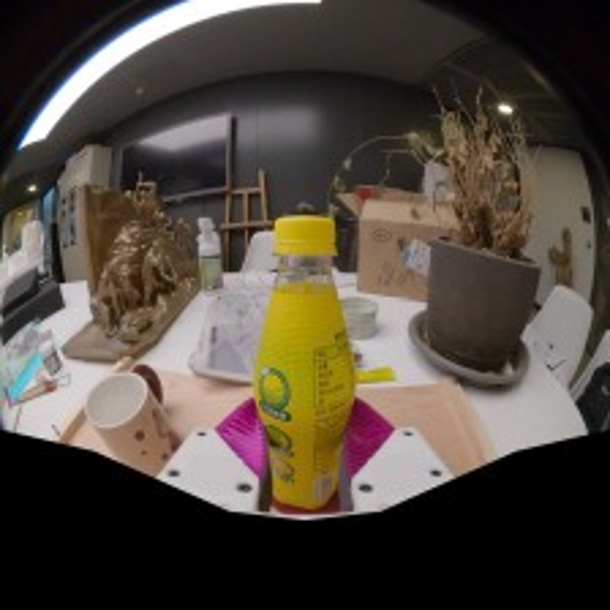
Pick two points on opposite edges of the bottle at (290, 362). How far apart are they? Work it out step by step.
Physical size ≈ 4.4 cm
Edge pixels: (257, 362), (352, 362)
Size in the image = 352 - 257 = 95 px
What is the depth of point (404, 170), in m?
2.031
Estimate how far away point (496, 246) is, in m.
0.273
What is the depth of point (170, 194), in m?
2.014
